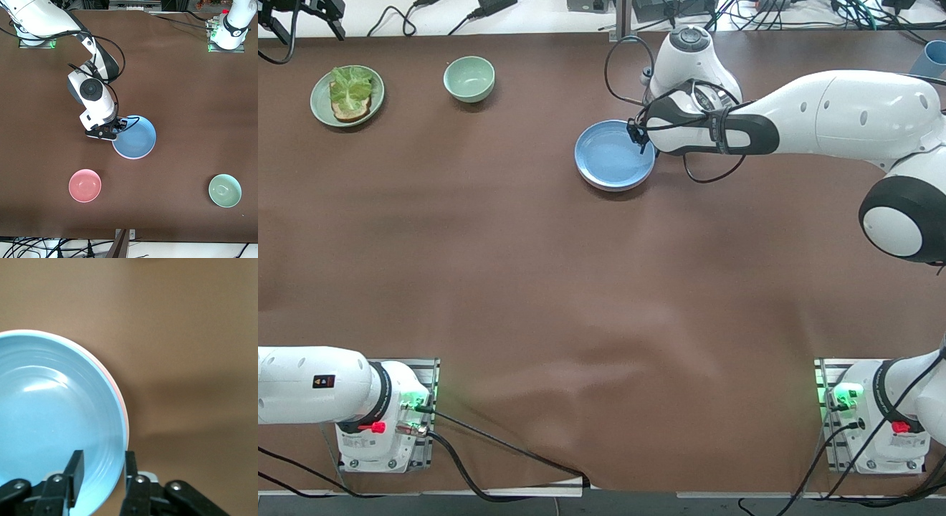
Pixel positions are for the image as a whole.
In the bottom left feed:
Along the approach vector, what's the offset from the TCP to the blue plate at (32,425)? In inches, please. To be level with the blue plate at (32,425), the gripper must still advance 2.8 in.
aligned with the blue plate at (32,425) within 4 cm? No
